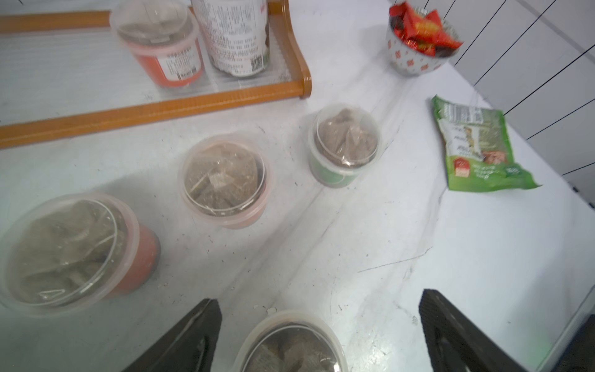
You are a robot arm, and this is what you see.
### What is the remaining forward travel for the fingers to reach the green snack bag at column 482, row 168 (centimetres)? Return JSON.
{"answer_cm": 19.5}

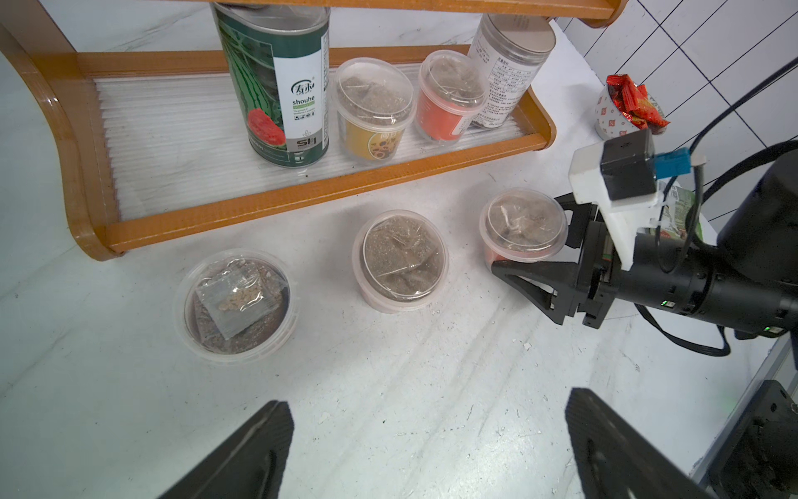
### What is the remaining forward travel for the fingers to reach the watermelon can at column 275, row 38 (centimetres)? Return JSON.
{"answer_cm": 14.8}

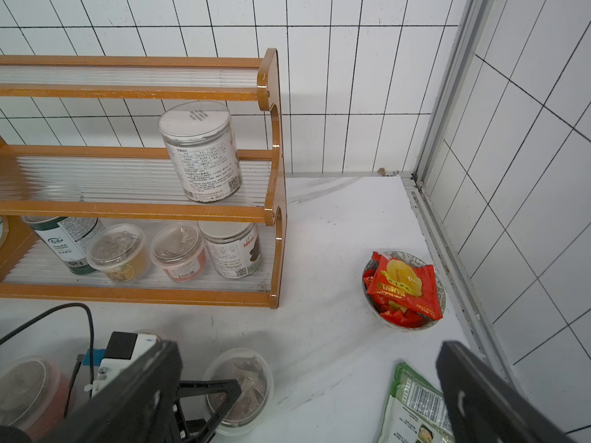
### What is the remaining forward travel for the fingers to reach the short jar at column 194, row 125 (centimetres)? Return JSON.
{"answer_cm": 25.3}

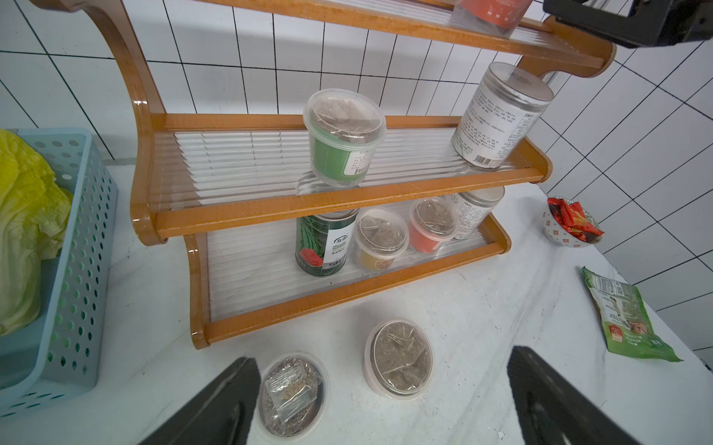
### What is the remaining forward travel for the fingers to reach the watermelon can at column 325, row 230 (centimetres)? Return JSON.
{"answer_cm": 17.9}

